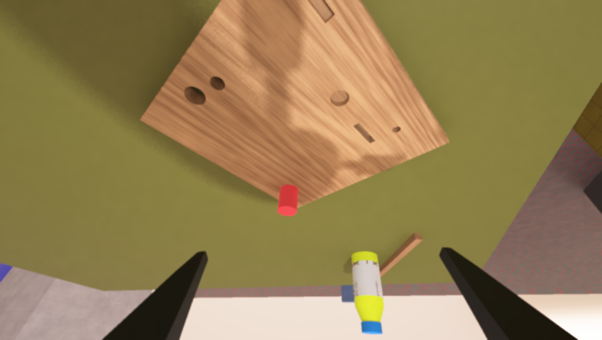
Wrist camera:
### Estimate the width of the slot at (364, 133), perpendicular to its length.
Roughly 0.2 in

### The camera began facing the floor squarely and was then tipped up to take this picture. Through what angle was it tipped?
Roughly 51 degrees

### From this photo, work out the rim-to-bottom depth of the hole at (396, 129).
Roughly 0.2 in

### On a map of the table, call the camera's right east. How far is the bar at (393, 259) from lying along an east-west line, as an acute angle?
Roughly 86 degrees

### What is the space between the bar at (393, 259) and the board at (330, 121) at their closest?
Roughly 6.6 in

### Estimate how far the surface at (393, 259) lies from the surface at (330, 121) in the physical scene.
Roughly 12.7 in

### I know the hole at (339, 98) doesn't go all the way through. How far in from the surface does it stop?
Roughly 0.2 in

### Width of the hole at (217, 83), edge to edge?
Roughly 0.4 in

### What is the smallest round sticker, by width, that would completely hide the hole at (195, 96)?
Roughly 0.6 in

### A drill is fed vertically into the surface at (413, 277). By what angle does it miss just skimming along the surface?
Roughly 90 degrees

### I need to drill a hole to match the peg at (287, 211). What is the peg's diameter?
Roughly 0.8 in

